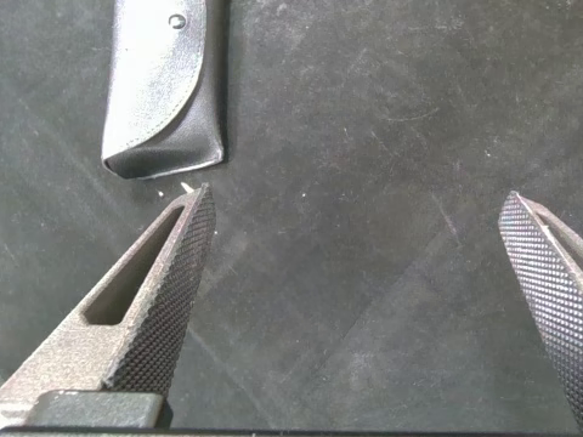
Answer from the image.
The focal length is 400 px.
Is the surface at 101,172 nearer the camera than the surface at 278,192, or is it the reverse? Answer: surface at 278,192
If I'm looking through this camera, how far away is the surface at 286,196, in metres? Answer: 0.242
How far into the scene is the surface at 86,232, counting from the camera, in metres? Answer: 0.283
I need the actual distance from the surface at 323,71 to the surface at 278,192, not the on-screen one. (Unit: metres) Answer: 0.080
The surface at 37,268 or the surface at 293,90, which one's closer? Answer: surface at 293,90
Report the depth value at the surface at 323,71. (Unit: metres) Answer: 0.244
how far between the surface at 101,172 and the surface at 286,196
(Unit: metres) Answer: 0.136
